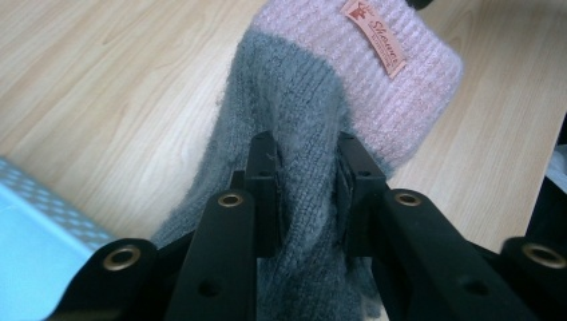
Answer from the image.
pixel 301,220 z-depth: 8.8 cm
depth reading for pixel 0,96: 26.9 cm
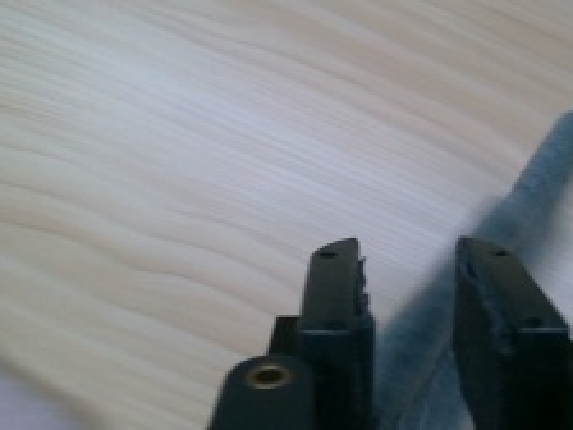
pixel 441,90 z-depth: 25.3 cm
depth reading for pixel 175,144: 24.6 cm
